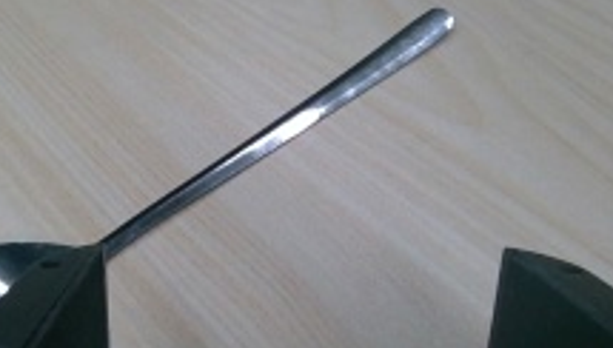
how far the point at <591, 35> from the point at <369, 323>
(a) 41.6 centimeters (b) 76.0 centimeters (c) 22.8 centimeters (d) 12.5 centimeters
(d) 12.5 centimeters
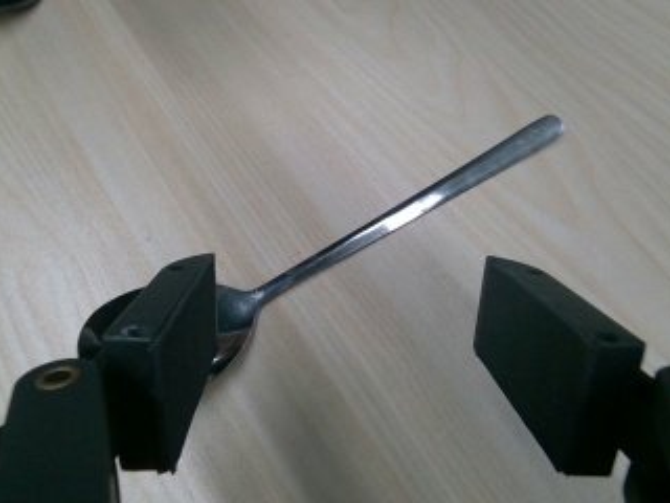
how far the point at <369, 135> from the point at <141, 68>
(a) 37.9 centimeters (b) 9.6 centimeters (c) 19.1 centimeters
(b) 9.6 centimeters
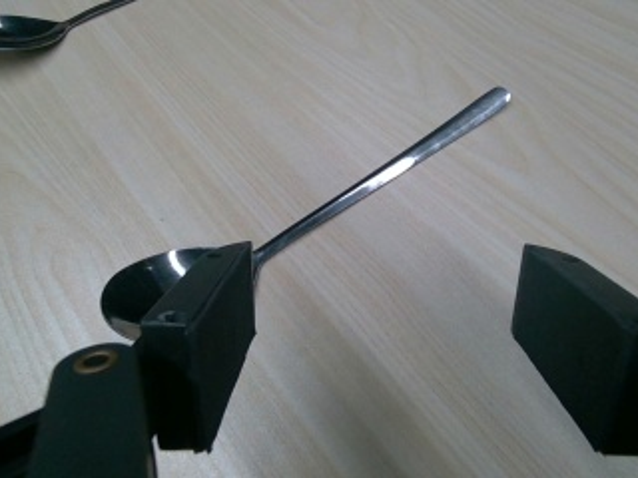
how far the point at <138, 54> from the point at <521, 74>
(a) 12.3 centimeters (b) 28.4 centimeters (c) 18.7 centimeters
(c) 18.7 centimeters
